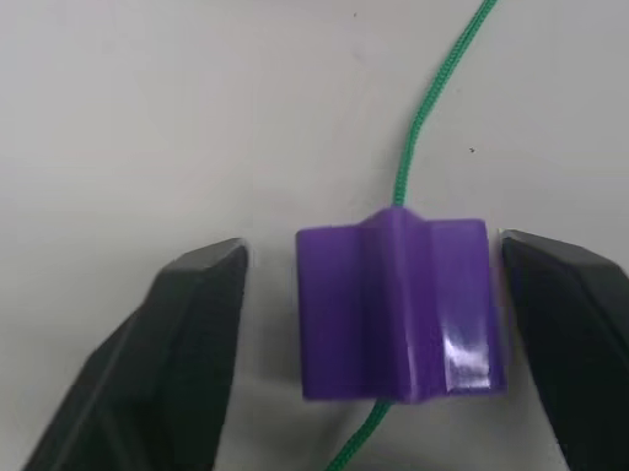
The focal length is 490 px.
Can the hand, opened 60 mm, get around the purple block?

yes

So how far away from us is the purple block in this picture? Answer in mm. Number only.

69

